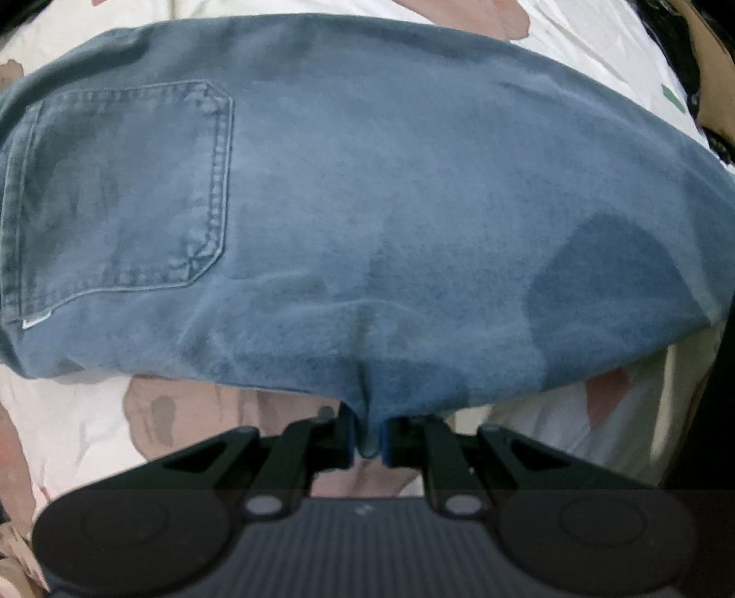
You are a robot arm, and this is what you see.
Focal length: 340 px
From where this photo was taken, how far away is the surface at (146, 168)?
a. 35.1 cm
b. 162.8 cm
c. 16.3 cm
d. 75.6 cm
c.
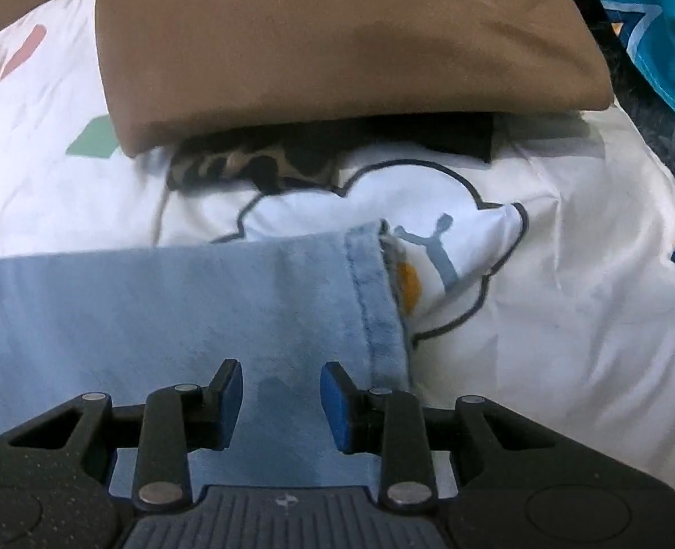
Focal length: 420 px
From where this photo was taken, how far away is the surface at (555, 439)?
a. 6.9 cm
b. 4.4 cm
a.
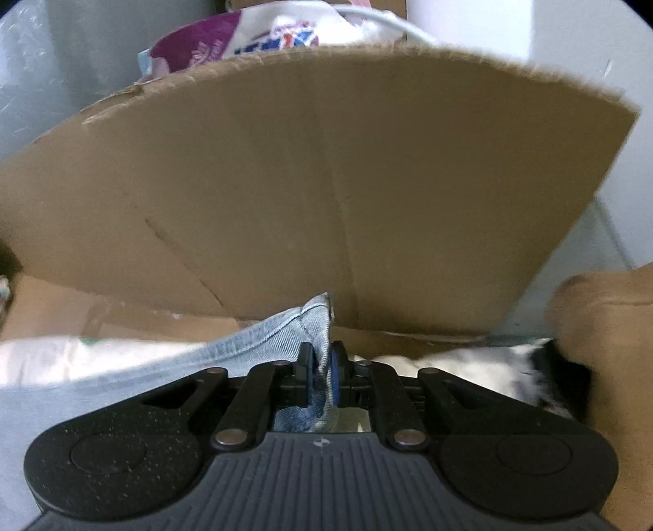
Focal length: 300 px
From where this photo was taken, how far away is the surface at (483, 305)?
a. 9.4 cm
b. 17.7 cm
b.
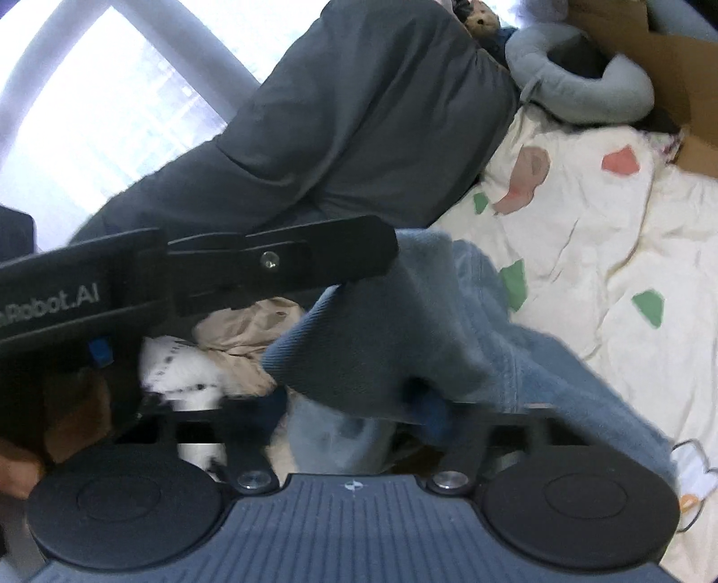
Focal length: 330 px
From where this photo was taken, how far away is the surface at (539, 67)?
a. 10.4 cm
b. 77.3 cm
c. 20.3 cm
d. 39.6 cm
d.
